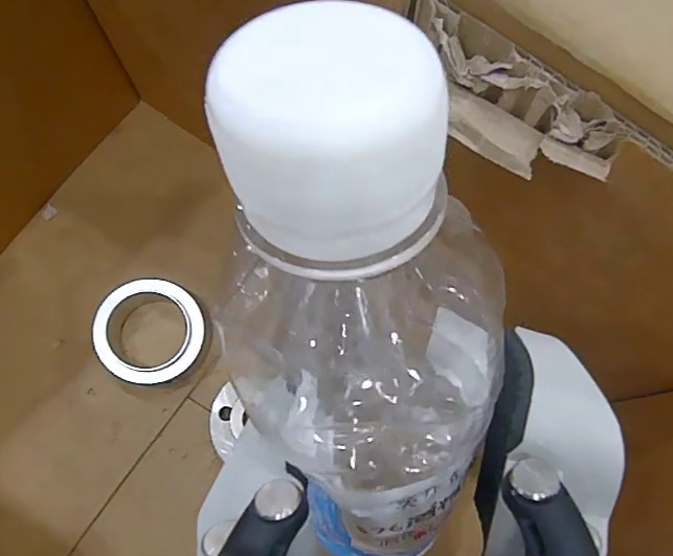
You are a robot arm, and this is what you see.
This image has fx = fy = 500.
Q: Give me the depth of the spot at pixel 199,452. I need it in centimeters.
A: 24.5 cm.
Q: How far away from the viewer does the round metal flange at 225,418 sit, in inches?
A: 9.7 in.
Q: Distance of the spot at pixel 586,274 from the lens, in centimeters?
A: 16.0 cm.
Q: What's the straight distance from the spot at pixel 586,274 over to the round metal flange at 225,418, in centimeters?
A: 17.4 cm.
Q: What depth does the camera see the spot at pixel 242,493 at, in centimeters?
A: 9.1 cm.
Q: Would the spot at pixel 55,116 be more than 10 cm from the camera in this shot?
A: Yes.
